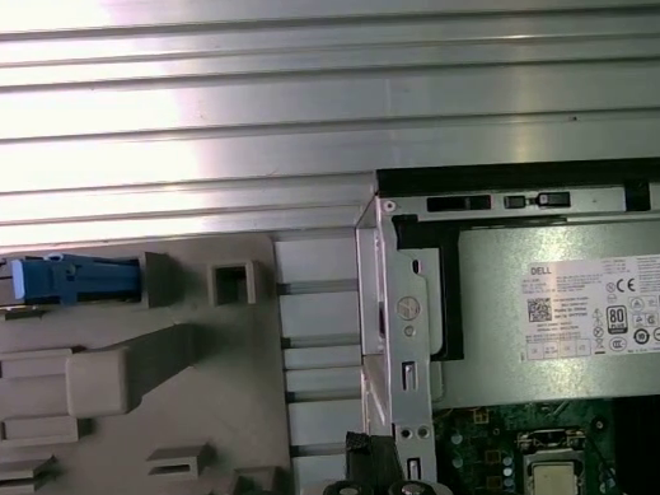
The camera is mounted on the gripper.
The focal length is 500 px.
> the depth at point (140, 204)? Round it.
Around 15 in
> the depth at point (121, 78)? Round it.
Around 15 in
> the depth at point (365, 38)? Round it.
Around 15 in
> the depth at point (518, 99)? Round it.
Around 15 in
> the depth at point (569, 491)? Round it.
Around 13 in
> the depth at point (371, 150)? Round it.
Around 15 in
